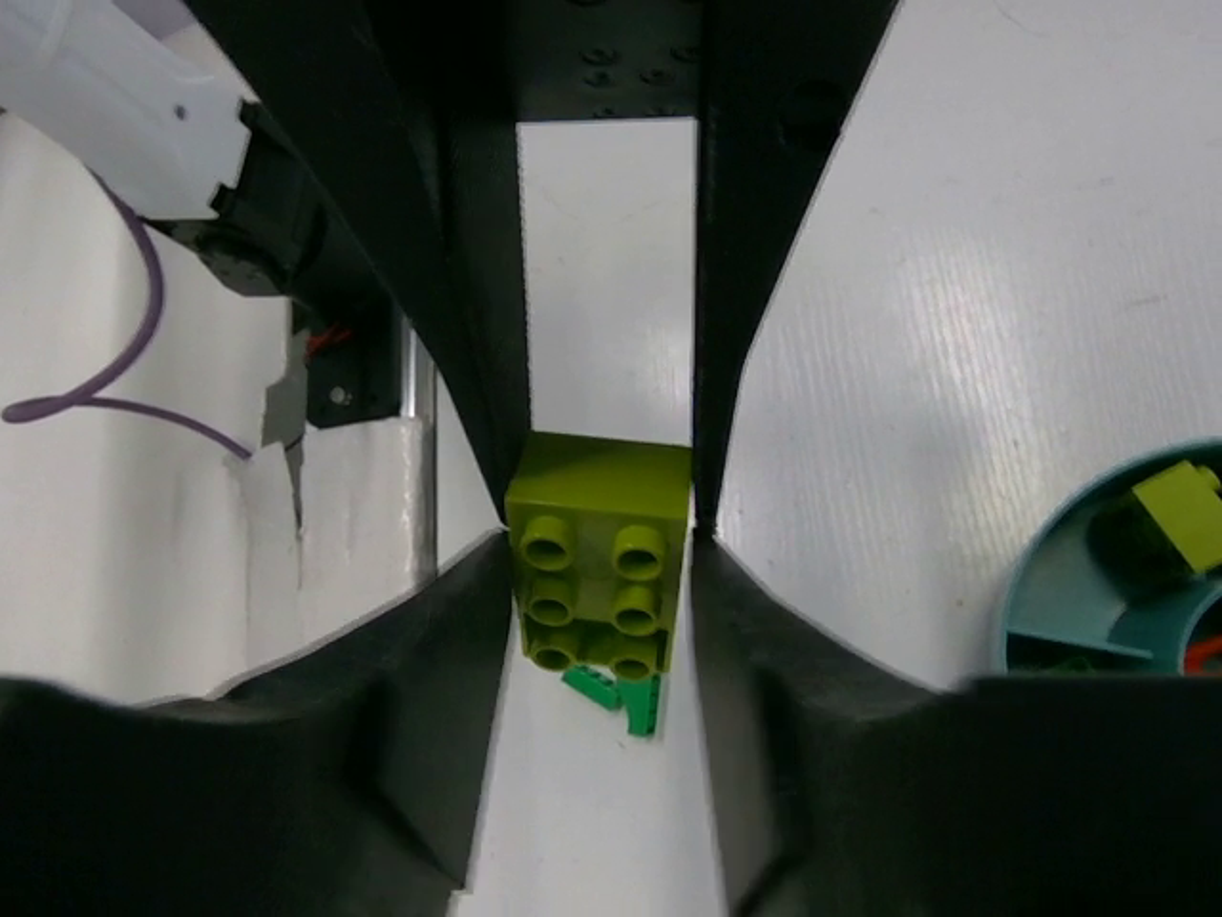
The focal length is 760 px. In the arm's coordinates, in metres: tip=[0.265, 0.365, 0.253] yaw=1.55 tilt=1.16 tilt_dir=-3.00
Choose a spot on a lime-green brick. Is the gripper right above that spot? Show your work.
Lime-green brick: at (596, 507)
Going straight down, the gripper lands at: (599, 547)
Offset right in the picture ≈ 0.009 m
Offset up in the picture ≈ 0.003 m
Picture right, in the arm's axes = (cos(yaw), sin(yaw)) = (cos(1.55), sin(1.55)) = (0.021, 1.000)
Picture up, in the arm's axes = (-sin(yaw), cos(yaw)) = (-1.000, 0.021)
Move = offset right * picture right + offset up * picture up = 0.009 * (0.021, 1.000) + 0.003 * (-1.000, 0.021) = (-0.003, 0.009) m
New position = tip + move = (0.265, 0.365) + (-0.003, 0.009) = (0.262, 0.374) m
Length of the move = sqrt((-0.003)^2 + 0.009^2) = 0.009 m
Lined up (within 0.02 m)? 0.009 < 0.02, so yes
